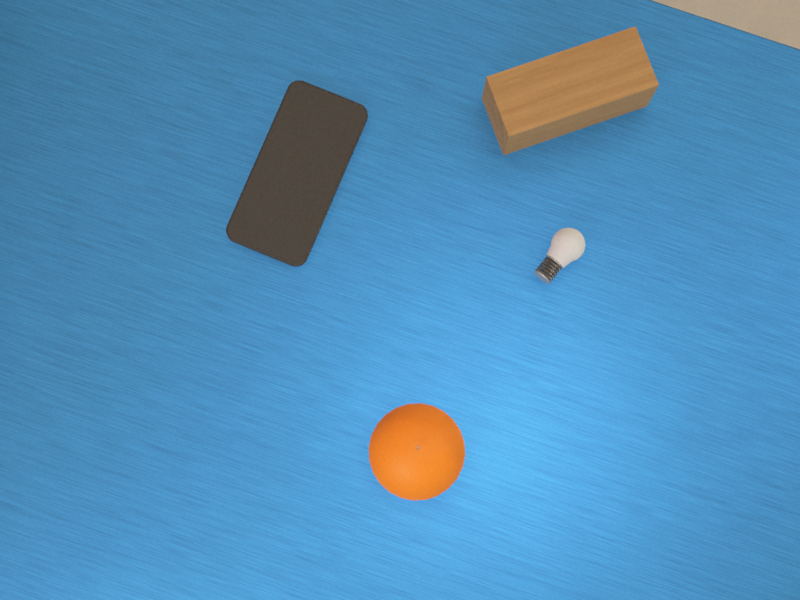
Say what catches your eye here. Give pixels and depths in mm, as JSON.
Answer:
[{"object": "block", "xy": [569, 90], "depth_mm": 1237}]

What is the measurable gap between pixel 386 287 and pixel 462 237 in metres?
0.074

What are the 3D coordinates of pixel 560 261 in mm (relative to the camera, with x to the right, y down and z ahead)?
(128, -31, 1249)

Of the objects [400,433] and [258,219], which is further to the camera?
[258,219]

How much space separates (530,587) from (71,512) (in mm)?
365

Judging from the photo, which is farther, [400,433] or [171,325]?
[171,325]

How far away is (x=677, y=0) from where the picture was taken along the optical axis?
2.077 m

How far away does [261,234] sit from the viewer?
1.264 meters

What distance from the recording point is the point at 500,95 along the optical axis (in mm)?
1235

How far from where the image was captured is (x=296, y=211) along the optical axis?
1267 millimetres

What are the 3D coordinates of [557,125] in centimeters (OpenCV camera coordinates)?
(12.6, -13.9, 125.1)

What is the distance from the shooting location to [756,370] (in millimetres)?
1258

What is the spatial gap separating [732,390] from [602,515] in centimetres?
14.6

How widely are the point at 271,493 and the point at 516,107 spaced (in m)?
0.361

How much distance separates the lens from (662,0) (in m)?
2.077

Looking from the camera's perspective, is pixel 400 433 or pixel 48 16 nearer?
pixel 400 433

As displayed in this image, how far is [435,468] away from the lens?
3.861 feet

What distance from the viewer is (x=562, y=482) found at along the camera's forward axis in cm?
124.0
